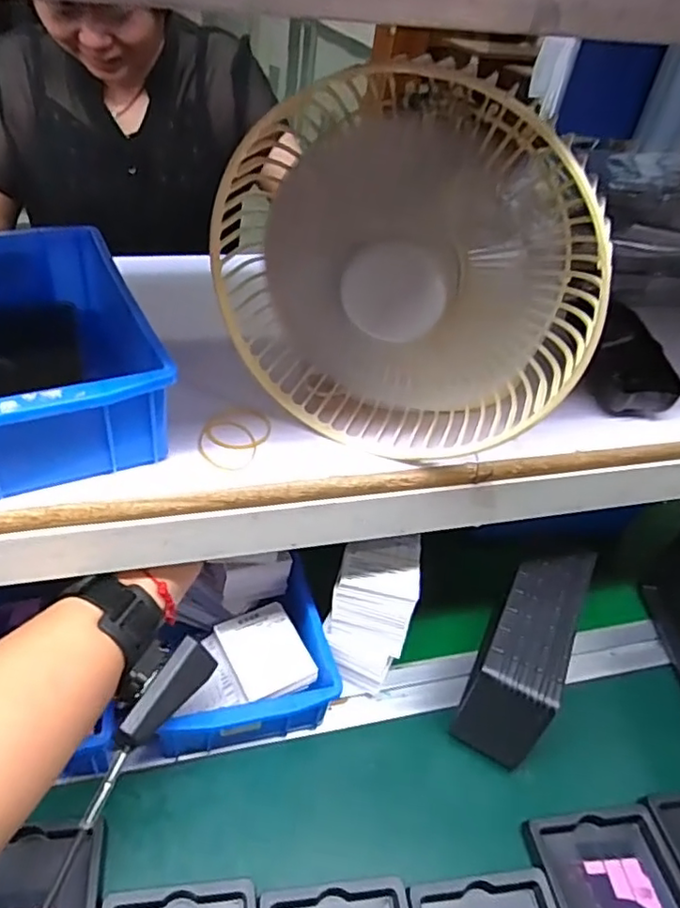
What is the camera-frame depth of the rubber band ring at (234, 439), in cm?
36.6
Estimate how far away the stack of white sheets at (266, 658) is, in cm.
46.4
